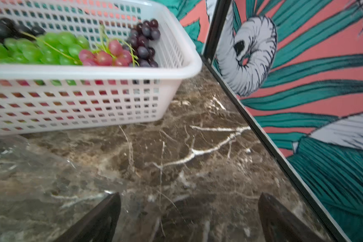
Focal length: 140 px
The distance from the camera to the white lattice basket near (181, 71) is 0.139 m.
In the gripper's frame, the white lattice basket near (181, 71) sits relative to its pointing line, up or down, at 0.066 m up.
Taken left-right from the claw, the white lattice basket near (181, 71) is located 0.008 m to the left.
